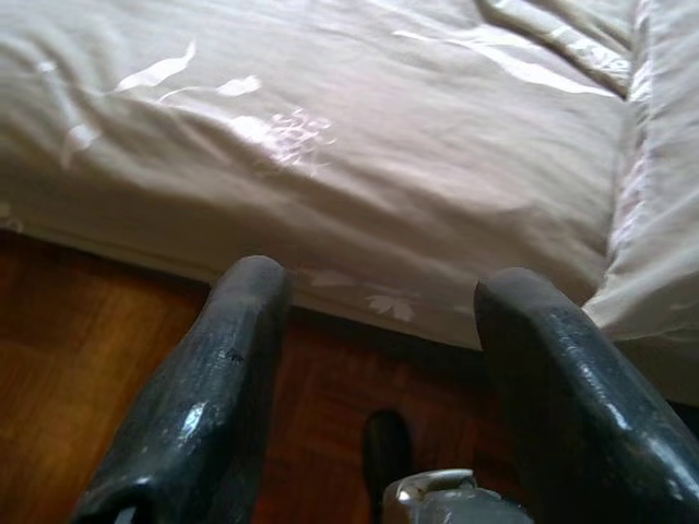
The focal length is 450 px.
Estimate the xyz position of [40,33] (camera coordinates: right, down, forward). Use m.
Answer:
(-0.248, -0.182, 0.352)

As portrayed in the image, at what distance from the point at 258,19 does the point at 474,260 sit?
257 mm

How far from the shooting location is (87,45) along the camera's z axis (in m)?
0.348

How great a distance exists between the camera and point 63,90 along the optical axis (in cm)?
34.2

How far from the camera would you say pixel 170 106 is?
33.1cm

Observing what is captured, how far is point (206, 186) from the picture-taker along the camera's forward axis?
13.25 inches

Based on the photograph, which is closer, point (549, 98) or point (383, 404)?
point (549, 98)

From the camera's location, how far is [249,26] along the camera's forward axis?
0.350 metres

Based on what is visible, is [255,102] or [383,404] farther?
[383,404]

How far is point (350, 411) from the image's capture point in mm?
683

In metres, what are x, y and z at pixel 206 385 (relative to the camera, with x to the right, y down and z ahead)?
(-0.019, 0.017, 0.058)

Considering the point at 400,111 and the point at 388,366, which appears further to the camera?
the point at 388,366

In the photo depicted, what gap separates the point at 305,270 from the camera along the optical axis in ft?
1.232

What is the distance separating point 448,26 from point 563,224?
183mm

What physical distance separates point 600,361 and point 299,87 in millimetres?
314

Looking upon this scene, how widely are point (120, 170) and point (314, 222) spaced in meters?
0.159

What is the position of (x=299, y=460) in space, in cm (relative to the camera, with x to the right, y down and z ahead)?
(-7.6, 30.4, 66.5)

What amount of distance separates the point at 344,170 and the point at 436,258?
0.094 meters

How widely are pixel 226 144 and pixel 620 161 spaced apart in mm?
281

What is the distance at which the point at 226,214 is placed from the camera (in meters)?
0.347

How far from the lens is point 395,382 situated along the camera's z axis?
695mm
